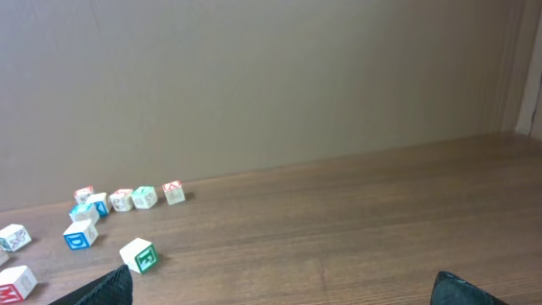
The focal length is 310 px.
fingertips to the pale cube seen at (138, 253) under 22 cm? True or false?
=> false
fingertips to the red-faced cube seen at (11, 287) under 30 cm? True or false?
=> false
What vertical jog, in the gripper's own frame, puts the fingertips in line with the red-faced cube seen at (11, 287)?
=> 20.9 cm down
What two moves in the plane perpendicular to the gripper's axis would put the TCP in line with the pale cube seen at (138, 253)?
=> 18.1 cm left and 18.3 cm down
